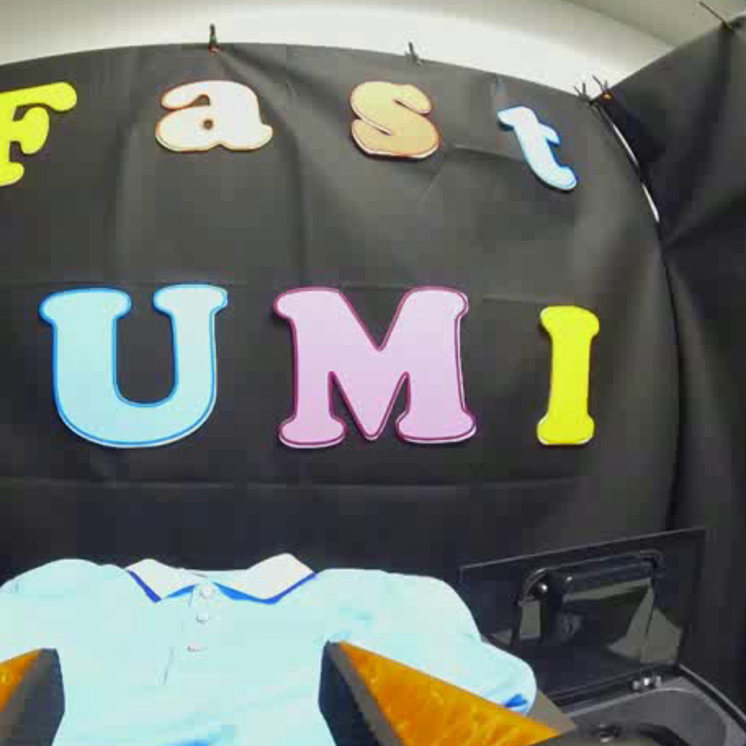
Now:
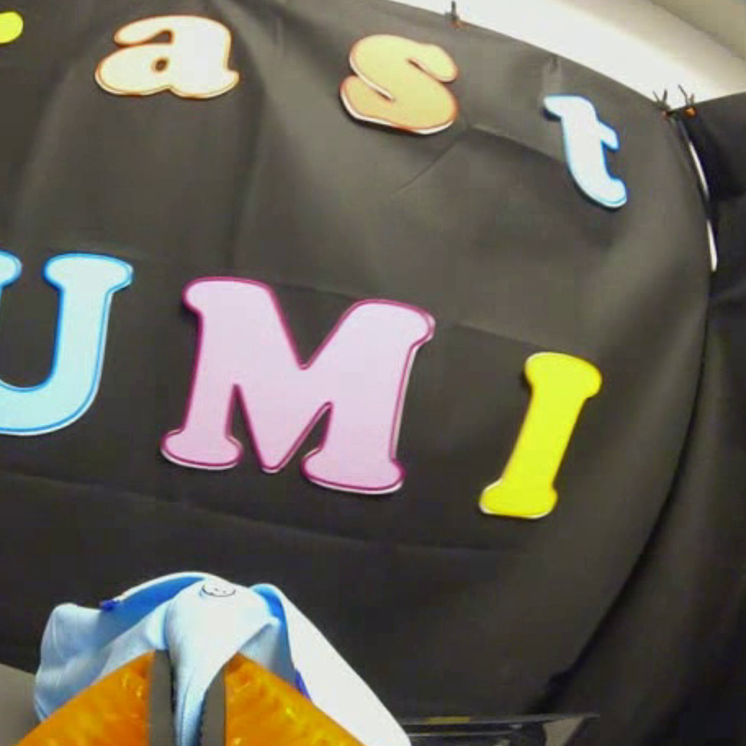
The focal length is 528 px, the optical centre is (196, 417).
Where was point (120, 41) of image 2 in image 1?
[167, 106]
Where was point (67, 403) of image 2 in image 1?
[193, 410]
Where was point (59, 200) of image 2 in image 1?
[151, 242]
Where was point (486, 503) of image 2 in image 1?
[542, 435]
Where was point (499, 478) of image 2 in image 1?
[546, 412]
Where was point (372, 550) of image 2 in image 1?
[464, 492]
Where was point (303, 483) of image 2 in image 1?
[399, 443]
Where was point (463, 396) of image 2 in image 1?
[502, 352]
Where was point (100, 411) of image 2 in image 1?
[220, 413]
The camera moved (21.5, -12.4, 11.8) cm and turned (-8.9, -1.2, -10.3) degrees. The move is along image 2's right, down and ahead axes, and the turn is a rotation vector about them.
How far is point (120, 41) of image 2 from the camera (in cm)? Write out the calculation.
Match in image 1: (167, 106)
Lens distortion: too large to triangulate
Depth by eye ~ 61.6 cm
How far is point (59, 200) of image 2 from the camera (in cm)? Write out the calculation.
Match in image 1: (151, 242)
Lens distortion: too large to triangulate
Depth by eye ~ 67.2 cm
